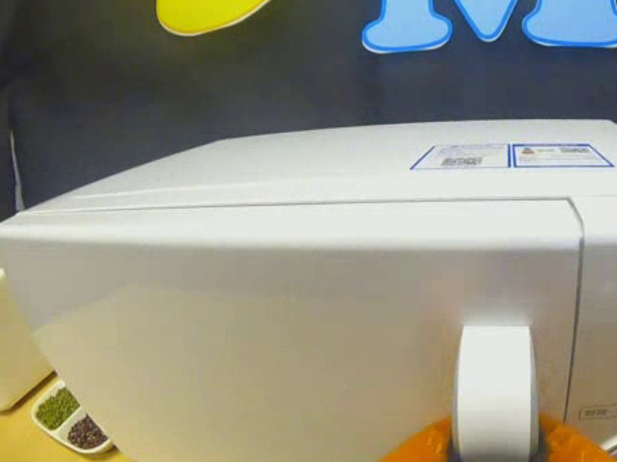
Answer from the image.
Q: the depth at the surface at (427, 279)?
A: Roughly 116 millimetres.
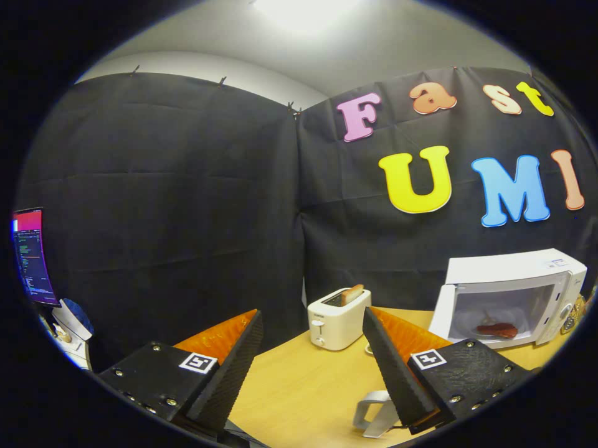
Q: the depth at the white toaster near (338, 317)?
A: Roughly 448 millimetres.
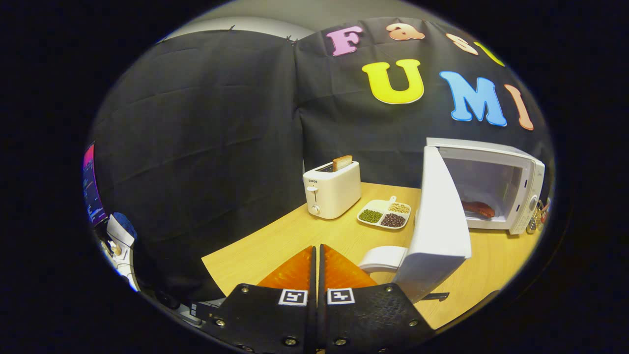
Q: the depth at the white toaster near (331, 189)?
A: Roughly 466 millimetres.
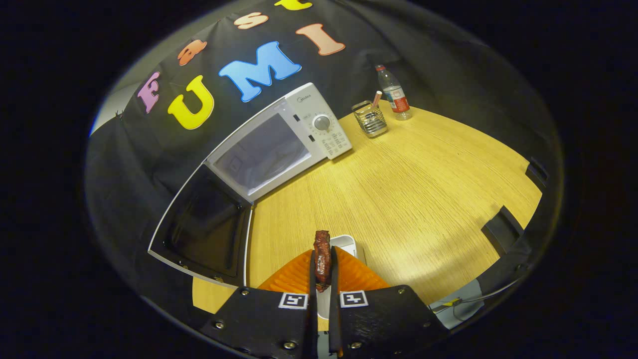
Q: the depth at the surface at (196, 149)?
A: Roughly 710 millimetres.
